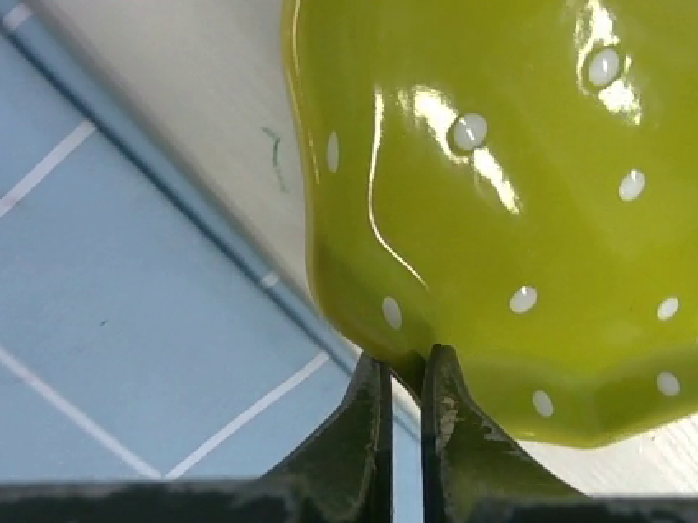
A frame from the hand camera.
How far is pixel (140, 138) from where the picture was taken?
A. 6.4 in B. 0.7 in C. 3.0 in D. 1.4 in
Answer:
A
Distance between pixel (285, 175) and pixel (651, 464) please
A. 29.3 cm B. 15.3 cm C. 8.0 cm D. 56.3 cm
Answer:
B
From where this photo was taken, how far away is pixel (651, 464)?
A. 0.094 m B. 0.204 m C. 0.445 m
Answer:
B
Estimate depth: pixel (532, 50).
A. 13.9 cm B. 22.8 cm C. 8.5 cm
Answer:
A
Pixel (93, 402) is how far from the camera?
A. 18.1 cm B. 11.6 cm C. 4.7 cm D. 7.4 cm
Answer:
A
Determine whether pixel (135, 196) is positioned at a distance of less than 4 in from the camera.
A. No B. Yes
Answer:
A
